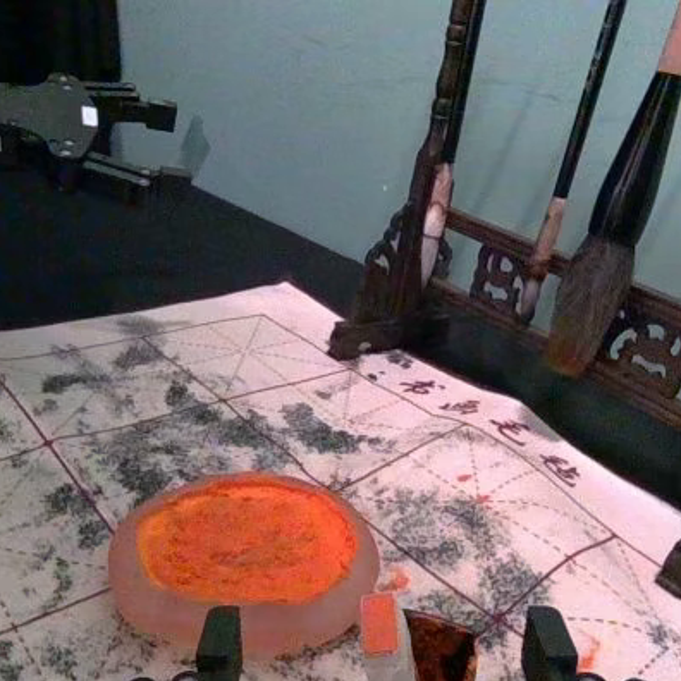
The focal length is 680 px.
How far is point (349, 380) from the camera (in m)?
0.434
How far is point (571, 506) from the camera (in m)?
0.335
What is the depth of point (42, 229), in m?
0.602
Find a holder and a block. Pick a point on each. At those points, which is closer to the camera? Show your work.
Holder: pixel (449, 674), depth ≈ 21.2 cm
Block: pixel (387, 657), depth ≈ 14.4 cm
Comparison: 14.4 < 21.2
Closer to the camera: block
